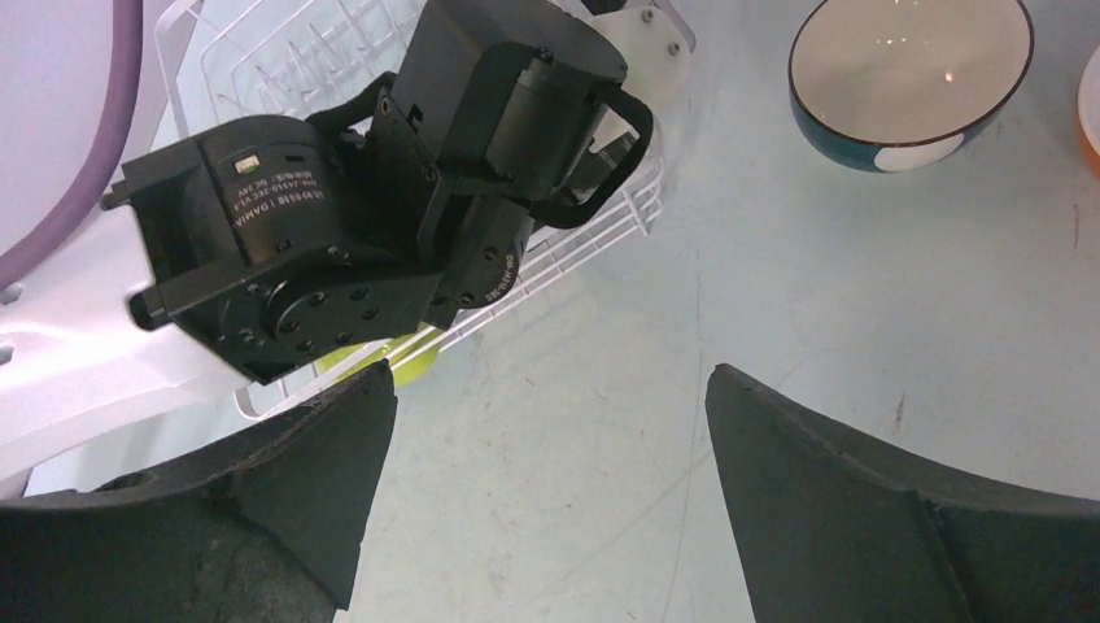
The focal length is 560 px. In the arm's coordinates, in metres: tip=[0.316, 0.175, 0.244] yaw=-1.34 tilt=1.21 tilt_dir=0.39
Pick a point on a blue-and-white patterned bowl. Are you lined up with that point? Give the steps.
Blue-and-white patterned bowl: at (907, 68)
Where the gripper would land, going straight down: (691, 433)
Gap right in the picture ≈ 0.149 m
Gap up in the picture ≈ 0.211 m
Picture right, in the arm's axes = (cos(yaw), sin(yaw)) = (cos(-1.34), sin(-1.34)) = (0.229, -0.973)
Picture up, in the arm's axes = (-sin(yaw), cos(yaw)) = (0.973, 0.229)
Move = gap right × picture right + gap up × picture up = 0.149 × (0.229, -0.973) + 0.211 × (0.973, 0.229) = (0.239, -0.097) m
Goal = tip + move = (0.316, 0.175) + (0.239, -0.097) = (0.555, 0.078) m
Distance to move = √(0.239² + (-0.097)²) = 0.258 m
Lined up (within 0.02 m)? 0.258 ≥ 0.02, so no
